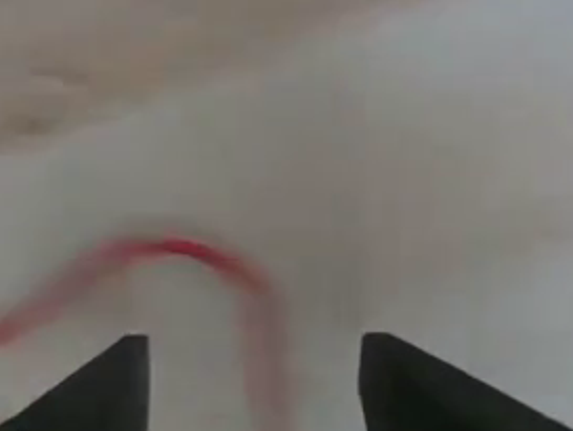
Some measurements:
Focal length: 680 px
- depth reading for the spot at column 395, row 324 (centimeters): 12
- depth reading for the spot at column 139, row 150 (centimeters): 11
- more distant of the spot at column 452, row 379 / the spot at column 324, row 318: spot at column 324, row 318
